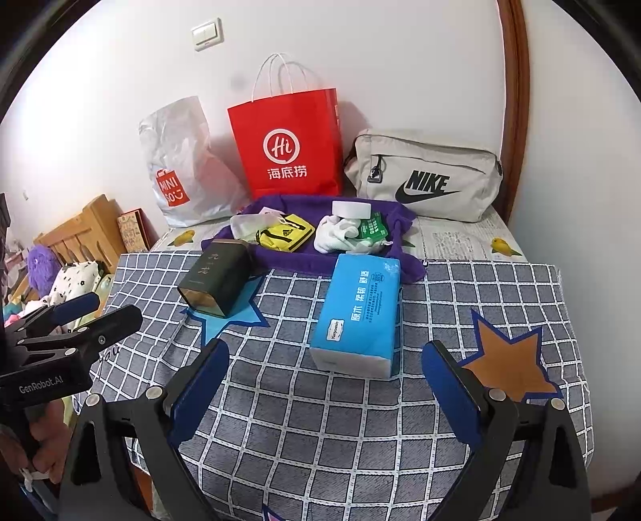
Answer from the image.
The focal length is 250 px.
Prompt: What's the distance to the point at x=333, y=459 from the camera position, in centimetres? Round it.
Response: ~20 cm.

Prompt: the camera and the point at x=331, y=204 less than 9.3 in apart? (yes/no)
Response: No.

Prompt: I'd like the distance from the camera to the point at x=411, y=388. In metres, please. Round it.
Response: ~0.25 m.

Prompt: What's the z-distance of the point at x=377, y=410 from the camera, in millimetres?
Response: ~240 mm.

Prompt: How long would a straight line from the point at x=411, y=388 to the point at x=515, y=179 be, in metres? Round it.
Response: ~0.66 m.

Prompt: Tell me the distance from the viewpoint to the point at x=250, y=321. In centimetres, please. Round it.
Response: ~35 cm.

